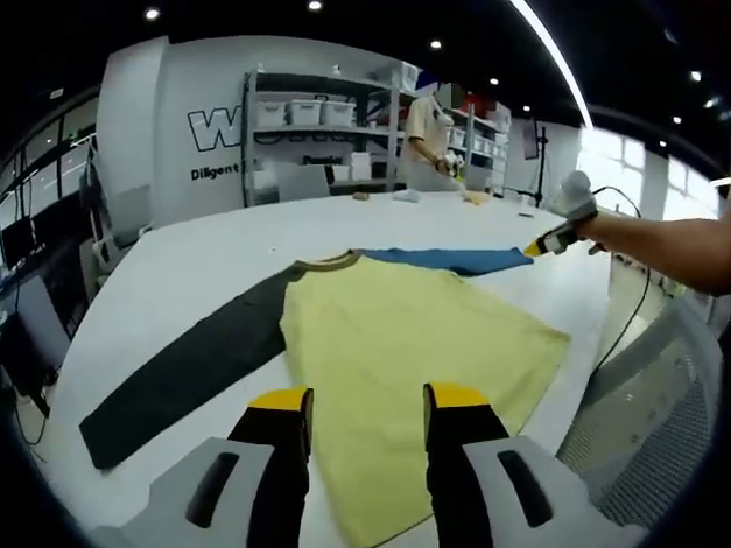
Seen from the camera, the long-sleeved shirt seen at (x=412, y=335) lies at a depth of 293 mm.
The white table seen at (x=202, y=265) is at a depth of 458 mm.
In camera coordinates, the point at (x=239, y=188) has a depth of 2258 mm.
In this image, the depth of the point at (x=345, y=185) is roughly 2539 mm.
The camera depth at the point at (x=168, y=218) is 1868 mm.
